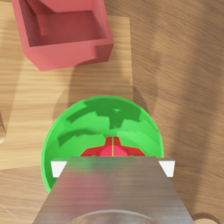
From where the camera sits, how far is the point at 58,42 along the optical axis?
171 millimetres

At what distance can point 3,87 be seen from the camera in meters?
0.16

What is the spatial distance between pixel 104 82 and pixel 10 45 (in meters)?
0.13

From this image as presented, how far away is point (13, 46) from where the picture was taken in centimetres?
16.3

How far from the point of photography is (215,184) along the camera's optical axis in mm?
211

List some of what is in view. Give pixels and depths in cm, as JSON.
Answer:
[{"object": "bowl", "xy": [95, 128], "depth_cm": 17.2}, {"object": "tray", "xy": [62, 29], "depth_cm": 17.3}]

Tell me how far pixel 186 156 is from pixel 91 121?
0.17 metres

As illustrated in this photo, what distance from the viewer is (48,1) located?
0.503ft

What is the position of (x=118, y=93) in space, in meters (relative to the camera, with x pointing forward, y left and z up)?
(0.187, -0.010, 0.029)

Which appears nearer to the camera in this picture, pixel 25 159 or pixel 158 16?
pixel 25 159

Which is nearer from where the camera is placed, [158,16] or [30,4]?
[30,4]

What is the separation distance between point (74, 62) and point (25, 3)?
0.09 m

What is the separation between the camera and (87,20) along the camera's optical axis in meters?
0.18

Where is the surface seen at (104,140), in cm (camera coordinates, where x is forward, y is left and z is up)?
(17.4, 1.1, -4.1)

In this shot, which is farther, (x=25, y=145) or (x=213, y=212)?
(x=213, y=212)

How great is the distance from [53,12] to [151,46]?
0.15m

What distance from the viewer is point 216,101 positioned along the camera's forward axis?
222 millimetres

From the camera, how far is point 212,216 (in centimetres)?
20.6
